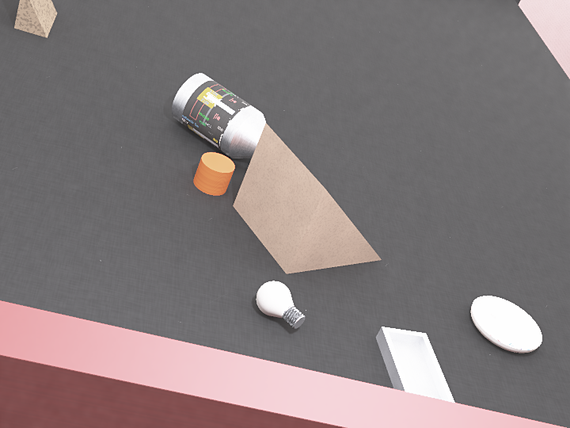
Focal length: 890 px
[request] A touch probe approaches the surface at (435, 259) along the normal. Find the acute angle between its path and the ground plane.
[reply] approximately 90 deg
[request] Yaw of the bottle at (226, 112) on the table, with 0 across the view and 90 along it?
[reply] approximately 34 deg
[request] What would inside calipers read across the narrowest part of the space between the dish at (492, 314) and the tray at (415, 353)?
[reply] approximately 71 mm
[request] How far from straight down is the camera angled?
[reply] approximately 58 deg
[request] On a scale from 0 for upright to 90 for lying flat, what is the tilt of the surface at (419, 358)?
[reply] approximately 90 deg
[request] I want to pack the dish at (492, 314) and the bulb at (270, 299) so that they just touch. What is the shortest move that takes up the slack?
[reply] approximately 188 mm
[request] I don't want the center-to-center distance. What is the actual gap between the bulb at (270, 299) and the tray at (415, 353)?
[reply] approximately 75 mm
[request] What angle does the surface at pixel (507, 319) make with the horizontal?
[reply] approximately 0 deg
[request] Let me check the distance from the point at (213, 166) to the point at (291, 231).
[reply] approximately 115 mm
